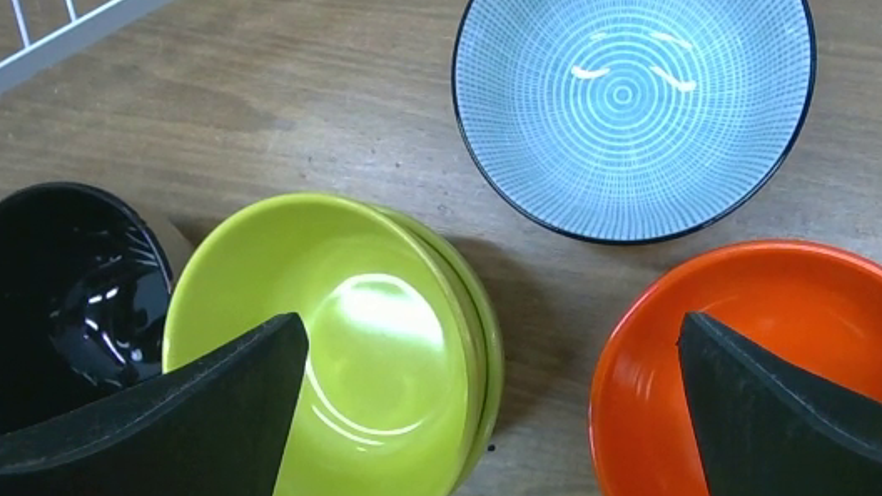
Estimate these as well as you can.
Between the lime-green bowl at <383, 436> and the patterned bowl at <635, 60>, the one farther from the gripper's fingertips is the patterned bowl.
Sliding the patterned bowl at <635, 60> over to the orange bowl at <836, 314> would move it in the image in this vertical direction: down.
To place the lime-green bowl at <383, 436> at the orange bowl at <836, 314>, the robot would have to move it horizontally to the right in the image.
